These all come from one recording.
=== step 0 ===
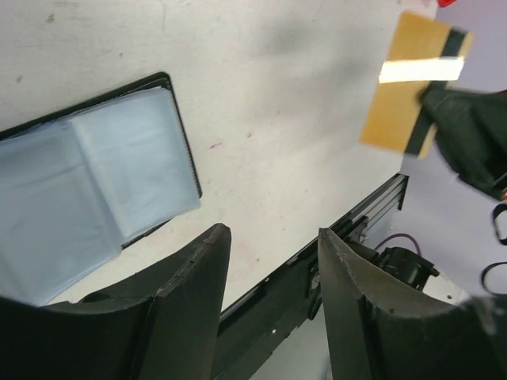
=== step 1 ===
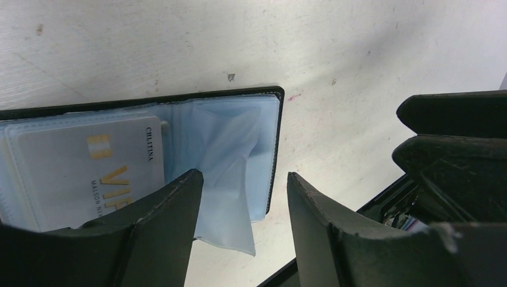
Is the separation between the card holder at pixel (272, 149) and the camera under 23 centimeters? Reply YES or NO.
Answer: YES
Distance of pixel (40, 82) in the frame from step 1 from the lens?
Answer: ~10.1 centimeters
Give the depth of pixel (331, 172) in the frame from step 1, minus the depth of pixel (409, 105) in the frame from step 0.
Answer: 4.2 centimeters
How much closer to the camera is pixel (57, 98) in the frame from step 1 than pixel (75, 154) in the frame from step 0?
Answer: 9.5 centimeters
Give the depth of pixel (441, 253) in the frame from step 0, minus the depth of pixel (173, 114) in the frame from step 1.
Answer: 62.6 centimeters
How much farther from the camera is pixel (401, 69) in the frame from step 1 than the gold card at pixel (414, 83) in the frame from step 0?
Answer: 4.2 centimeters
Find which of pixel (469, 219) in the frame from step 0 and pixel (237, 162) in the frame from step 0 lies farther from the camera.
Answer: pixel (469, 219) in the frame from step 0
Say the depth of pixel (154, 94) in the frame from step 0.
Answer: ~22.9 centimeters
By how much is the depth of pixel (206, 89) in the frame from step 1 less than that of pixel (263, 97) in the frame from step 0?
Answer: 17.3 centimeters
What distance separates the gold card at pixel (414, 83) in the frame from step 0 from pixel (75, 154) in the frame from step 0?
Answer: ~20.9 centimeters
